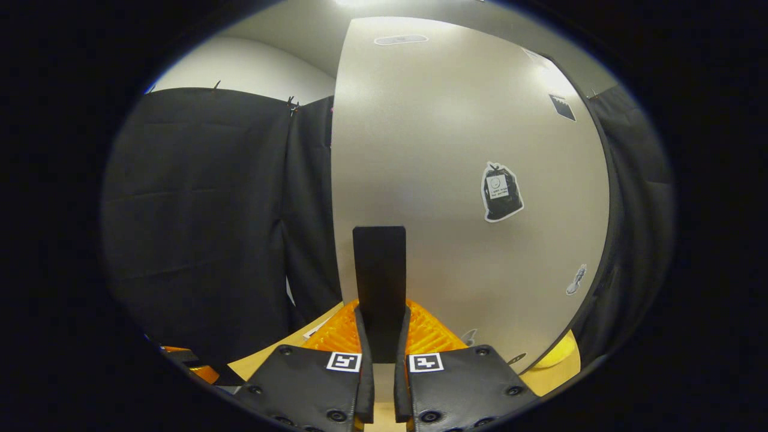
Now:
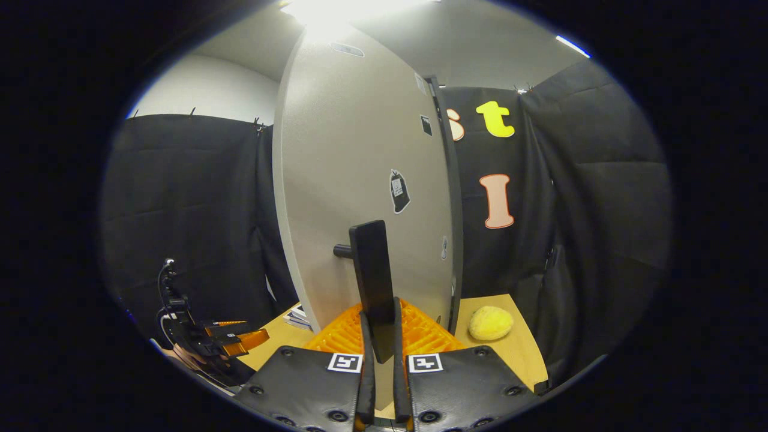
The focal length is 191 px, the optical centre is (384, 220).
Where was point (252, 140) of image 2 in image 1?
[284, 119]
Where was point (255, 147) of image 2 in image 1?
[287, 127]
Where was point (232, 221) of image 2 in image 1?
[255, 206]
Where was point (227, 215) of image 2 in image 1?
[250, 200]
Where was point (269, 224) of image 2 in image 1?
[296, 212]
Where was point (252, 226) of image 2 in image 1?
[278, 214]
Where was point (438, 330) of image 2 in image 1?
on the gripper
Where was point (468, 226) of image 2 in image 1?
hidden
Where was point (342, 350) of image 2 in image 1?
on the gripper
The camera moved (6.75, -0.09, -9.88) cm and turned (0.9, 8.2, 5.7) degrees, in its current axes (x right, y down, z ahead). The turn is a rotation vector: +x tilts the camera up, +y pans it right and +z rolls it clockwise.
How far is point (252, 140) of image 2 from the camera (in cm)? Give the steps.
Match in image 1: (284, 119)
Lens distortion: too large to triangulate
Estimated depth ≈ 106.8 cm
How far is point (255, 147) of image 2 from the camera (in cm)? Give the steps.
Match in image 1: (287, 127)
Lens distortion: too large to triangulate
Estimated depth ≈ 108.5 cm
